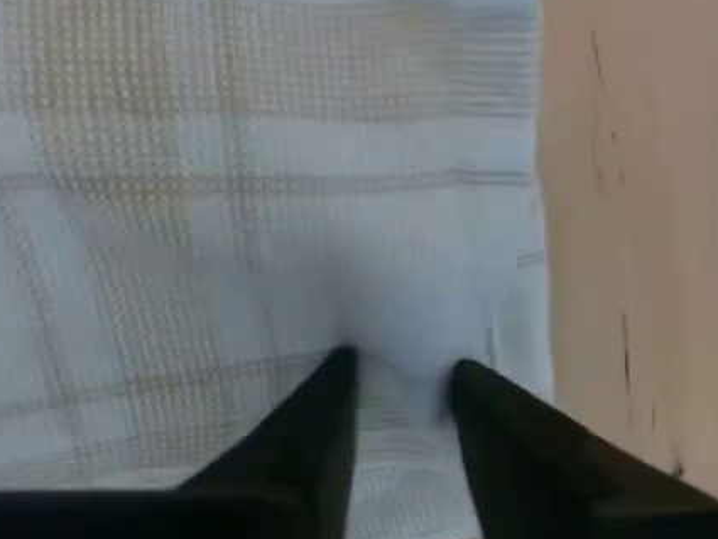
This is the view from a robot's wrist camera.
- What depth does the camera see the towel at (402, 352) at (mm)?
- I'd say 113 millimetres.
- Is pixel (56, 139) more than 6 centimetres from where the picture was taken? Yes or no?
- Yes
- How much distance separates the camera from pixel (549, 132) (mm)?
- Looks like 108 millimetres.
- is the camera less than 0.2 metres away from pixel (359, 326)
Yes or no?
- Yes
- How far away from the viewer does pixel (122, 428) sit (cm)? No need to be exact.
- Somewhere near 10 centimetres.
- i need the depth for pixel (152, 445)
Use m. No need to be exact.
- Around 0.10 metres.
